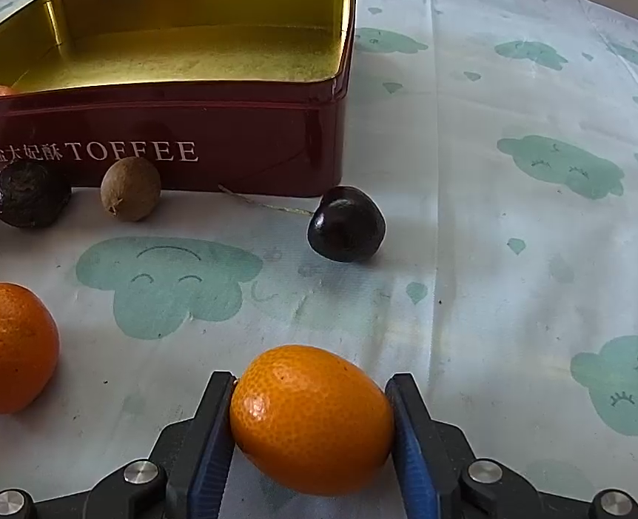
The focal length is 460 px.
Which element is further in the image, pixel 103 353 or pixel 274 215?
pixel 274 215

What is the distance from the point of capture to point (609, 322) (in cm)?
14.7

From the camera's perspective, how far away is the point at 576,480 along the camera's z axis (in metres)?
0.111

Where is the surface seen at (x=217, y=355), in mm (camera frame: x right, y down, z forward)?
(-31, 30, 137)

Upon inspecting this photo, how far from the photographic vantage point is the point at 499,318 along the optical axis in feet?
0.486

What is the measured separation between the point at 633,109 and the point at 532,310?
222 millimetres

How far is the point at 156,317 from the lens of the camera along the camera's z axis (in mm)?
145

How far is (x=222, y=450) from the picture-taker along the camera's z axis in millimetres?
93

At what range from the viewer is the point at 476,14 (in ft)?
1.112

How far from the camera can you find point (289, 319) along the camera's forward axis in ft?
0.481

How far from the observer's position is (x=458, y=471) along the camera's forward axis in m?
0.077

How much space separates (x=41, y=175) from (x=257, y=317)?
11.2cm

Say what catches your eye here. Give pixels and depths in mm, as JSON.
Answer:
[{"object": "small orange", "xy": [311, 419], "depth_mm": 92}, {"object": "red tin", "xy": [136, 141], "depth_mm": 165}]

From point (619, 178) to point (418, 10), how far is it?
22.2 centimetres

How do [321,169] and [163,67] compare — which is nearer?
[321,169]

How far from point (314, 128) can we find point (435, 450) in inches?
4.60

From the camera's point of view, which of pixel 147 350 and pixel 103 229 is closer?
pixel 147 350

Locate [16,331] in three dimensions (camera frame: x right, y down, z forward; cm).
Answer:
(-8.7, 2.0, 10.9)
